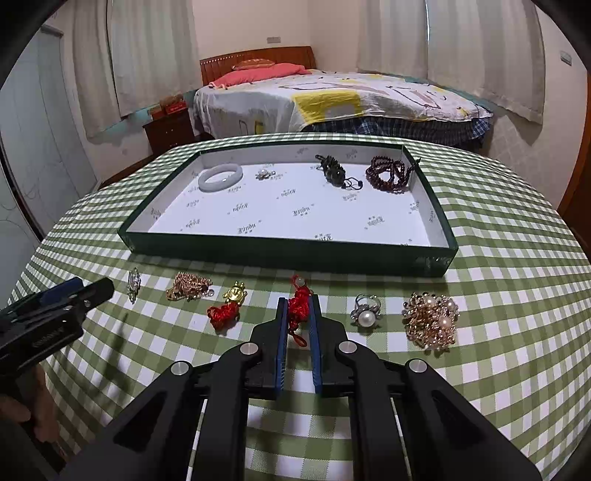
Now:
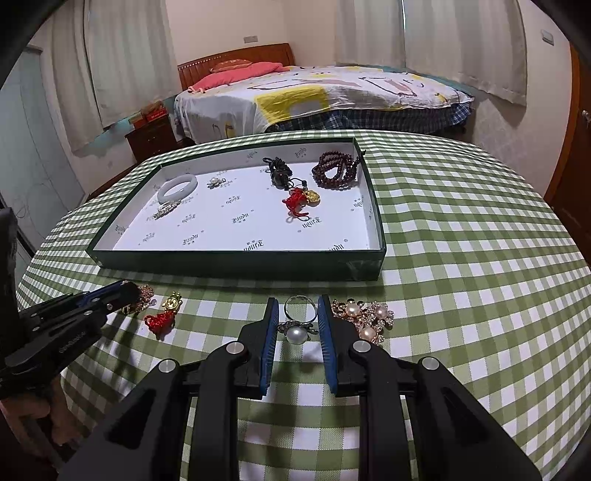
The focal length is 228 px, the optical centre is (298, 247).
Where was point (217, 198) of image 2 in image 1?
[269, 190]
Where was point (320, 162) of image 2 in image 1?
[373, 165]
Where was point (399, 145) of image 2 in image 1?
[435, 156]
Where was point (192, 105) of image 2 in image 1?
[215, 100]
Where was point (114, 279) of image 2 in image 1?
[149, 266]
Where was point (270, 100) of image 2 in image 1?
[307, 100]
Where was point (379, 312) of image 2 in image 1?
[449, 304]
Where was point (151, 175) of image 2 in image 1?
[189, 161]
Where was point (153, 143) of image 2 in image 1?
[170, 136]
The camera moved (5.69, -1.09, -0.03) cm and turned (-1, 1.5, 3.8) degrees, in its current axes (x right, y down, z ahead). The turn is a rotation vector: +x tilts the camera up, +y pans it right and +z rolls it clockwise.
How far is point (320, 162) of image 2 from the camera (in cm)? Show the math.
Same point in image 1: (373, 165)
Lens distortion: too large to triangulate
Depth ≈ 28.3 cm
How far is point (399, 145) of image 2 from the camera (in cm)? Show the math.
Same point in image 1: (435, 156)
Lens distortion: too large to triangulate
Depth ≈ 37.4 cm
